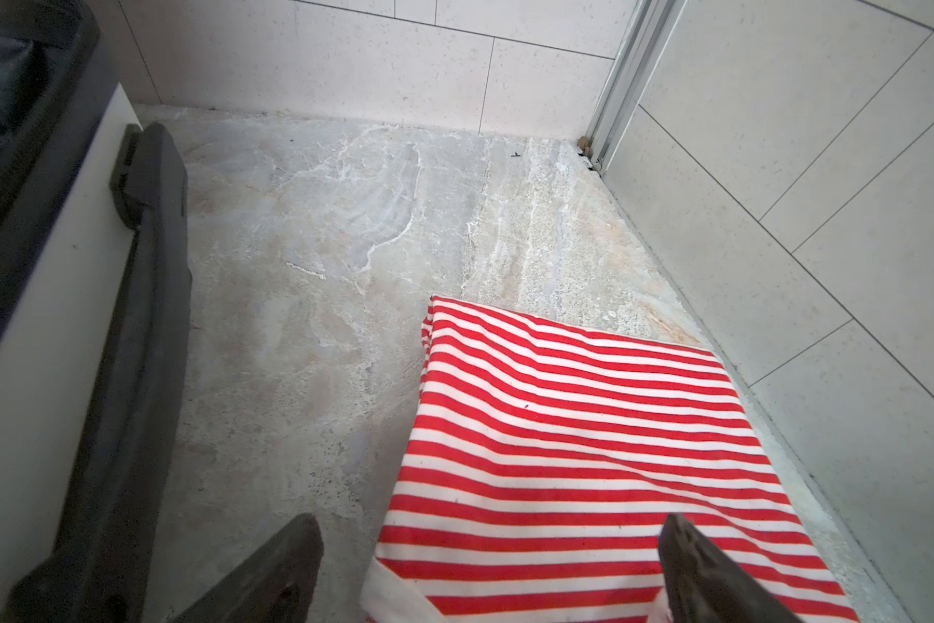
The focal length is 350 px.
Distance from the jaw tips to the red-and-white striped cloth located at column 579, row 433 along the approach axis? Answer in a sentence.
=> The fingertips would draw even with the red-and-white striped cloth after a forward move of 83 millimetres.
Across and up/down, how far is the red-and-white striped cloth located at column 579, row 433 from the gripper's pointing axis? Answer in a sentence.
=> To line the gripper up with the red-and-white striped cloth located at column 579, row 433 in its own frame, it should move 55 millimetres to the right and 41 millimetres down.
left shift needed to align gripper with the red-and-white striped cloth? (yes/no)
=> No
